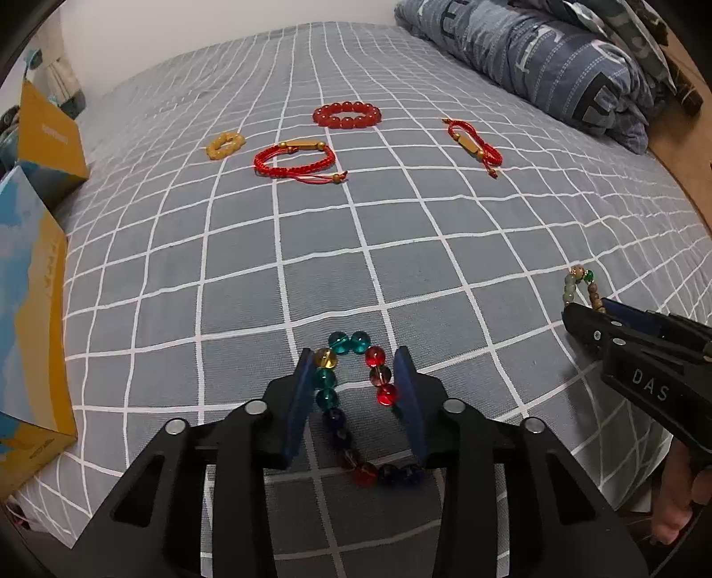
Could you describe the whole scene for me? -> Several bracelets, some beaded and some made of red cord, are spread out on a grey surface with a white grid pattern. A black gripper reaches in from the bottom around a colourful beaded bracelet, while a second gripper on the right holds another beaded one. Yellow and blue boxes sit on the left, and a bundle of grey-blue patterned bedding lies at the top right.
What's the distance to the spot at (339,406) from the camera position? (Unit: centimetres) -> 11.0 cm
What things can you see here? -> Beaded and red cord bracelets, grey checked fabric, yellow and blue boxes, bundled bedding, black grippers
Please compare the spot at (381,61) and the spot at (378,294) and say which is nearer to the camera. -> the spot at (378,294)
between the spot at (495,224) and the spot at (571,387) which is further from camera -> the spot at (495,224)
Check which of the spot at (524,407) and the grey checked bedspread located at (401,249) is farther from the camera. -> the grey checked bedspread located at (401,249)
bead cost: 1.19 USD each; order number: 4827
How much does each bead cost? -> Each bead costs 1.19 USD.
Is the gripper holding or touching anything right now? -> The gripper's jaws are around a bracelet of multicoloured beads.
